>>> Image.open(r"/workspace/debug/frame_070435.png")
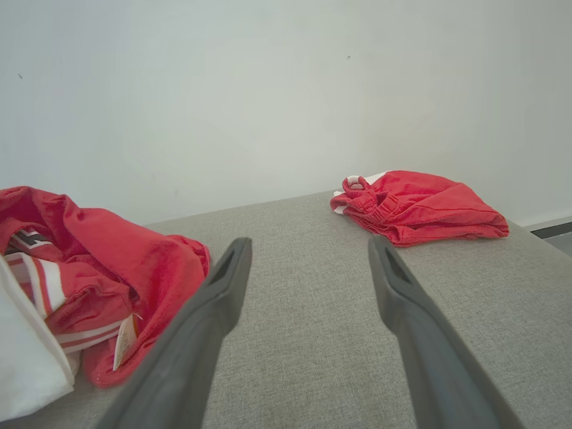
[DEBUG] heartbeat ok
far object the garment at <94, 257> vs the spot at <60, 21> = The spot at <60, 21>
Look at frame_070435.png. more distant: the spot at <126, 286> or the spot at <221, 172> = The spot at <221, 172>
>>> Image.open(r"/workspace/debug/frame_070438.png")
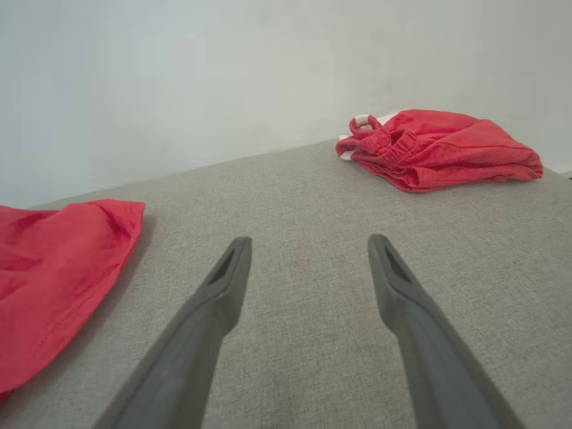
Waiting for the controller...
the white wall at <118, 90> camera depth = 53.5cm
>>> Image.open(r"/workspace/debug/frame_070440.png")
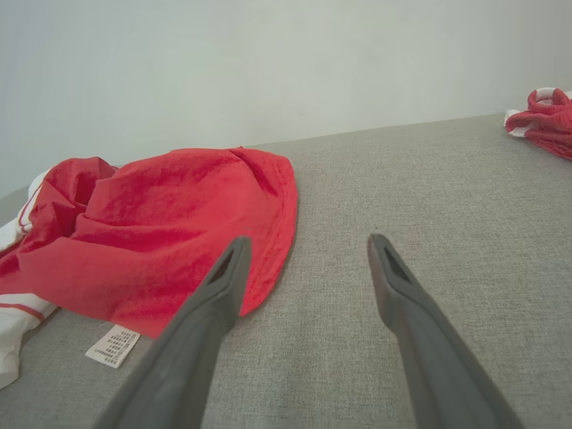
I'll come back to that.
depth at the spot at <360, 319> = 16.6cm
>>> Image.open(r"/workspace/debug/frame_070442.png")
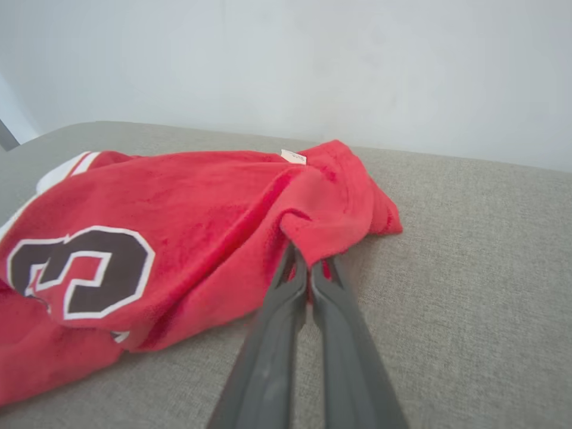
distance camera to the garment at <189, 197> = 18.6cm
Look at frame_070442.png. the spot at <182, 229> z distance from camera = 16.7cm
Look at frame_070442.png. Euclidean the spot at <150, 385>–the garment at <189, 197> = 10.6cm
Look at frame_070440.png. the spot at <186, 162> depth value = 27.9cm
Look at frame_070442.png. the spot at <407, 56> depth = 38.3cm
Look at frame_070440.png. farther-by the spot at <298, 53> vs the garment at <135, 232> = 30.3cm
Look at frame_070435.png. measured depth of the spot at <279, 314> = 24.4cm
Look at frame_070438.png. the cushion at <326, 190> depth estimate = 29.5cm
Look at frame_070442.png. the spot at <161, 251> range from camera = 16.0cm
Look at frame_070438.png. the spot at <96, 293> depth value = 21.1cm
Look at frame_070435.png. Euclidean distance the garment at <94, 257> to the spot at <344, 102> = 51.6cm
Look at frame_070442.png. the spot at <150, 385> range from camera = 15.4cm
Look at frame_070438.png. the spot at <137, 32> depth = 50.0cm
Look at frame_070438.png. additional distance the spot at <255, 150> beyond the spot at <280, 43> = 8.1cm
